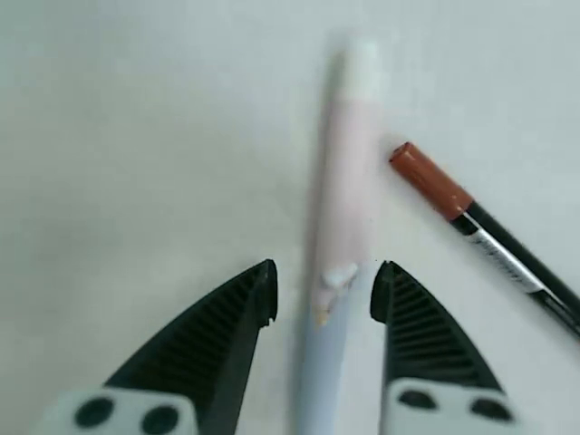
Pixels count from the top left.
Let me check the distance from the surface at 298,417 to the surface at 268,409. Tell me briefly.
About 1.4cm.
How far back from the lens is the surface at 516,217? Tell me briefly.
Roughly 14.7cm.
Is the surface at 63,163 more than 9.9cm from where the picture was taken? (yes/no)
Yes.
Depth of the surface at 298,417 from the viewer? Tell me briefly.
About 17.7cm from the camera.
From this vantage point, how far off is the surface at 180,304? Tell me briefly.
About 16.5cm.
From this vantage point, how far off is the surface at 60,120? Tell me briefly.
I'd estimate 14.9cm.
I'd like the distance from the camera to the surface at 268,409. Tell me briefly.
I'd estimate 17.5cm.
